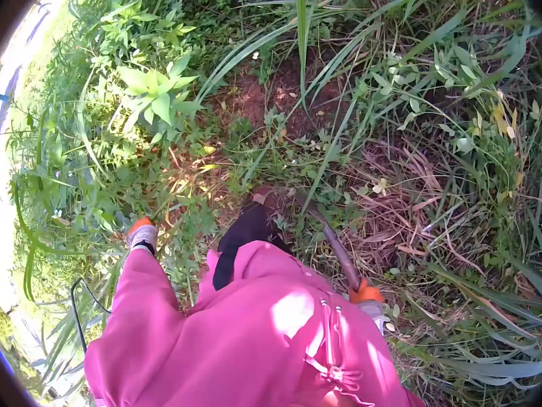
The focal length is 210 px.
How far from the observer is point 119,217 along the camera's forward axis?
82.4cm

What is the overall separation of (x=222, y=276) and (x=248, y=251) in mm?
92

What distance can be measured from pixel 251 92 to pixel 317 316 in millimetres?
1134

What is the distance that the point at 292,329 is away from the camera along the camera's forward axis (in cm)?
18.7

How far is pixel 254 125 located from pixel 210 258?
0.886m

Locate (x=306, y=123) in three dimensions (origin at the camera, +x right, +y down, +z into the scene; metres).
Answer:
(0.197, -0.450, 1.094)

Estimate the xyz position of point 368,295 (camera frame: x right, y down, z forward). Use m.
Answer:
(0.267, 0.256, 0.493)

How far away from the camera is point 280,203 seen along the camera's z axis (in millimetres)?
1156

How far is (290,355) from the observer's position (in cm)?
15.5

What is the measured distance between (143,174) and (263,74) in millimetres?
684

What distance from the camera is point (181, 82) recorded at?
32.4 centimetres

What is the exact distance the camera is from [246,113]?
42.32 inches

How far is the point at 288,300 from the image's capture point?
0.712ft

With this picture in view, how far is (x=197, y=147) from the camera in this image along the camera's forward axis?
2.369 ft

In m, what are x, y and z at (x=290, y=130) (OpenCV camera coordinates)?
(0.112, -0.419, 1.144)

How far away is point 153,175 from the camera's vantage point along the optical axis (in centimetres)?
79.5
